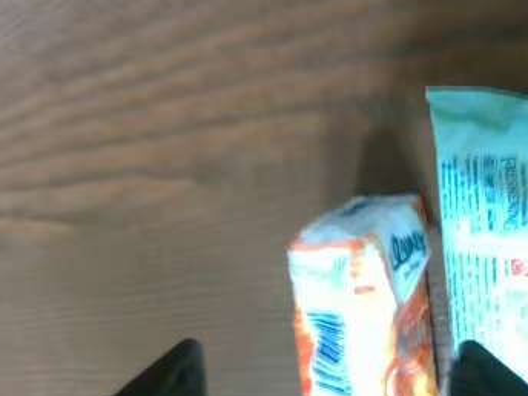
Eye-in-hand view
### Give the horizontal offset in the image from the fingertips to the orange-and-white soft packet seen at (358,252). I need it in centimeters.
right 0.9cm

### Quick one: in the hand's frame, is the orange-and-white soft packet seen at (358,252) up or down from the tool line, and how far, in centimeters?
up 0.6cm

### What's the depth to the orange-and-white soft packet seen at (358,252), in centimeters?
12.1cm

